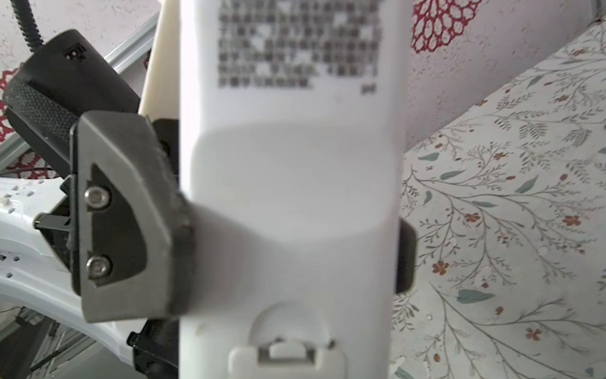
The point at x=526, y=97 is how far from the camera in cm? approximately 59.5 cm
How much more distant from the viewpoint is the point at x=47, y=302 than the point at x=341, y=311 in cm? approximately 21.5 cm
how far away is the point at x=241, y=356 from the camera in this shot
(in cm) approximately 7.4 cm
If you stretched a string from the point at x=241, y=356 straight to the point at x=47, y=302, how long would it be in cm? approximately 31.3 cm
What's the depth of the point at x=601, y=283 in this frame in cm? approximately 35.2 cm
So how far away from us is the point at x=221, y=198 in this picture in cm? approximately 7.1 cm
Find the depth of the point at x=296, y=307. (in cm) approximately 7.6 cm
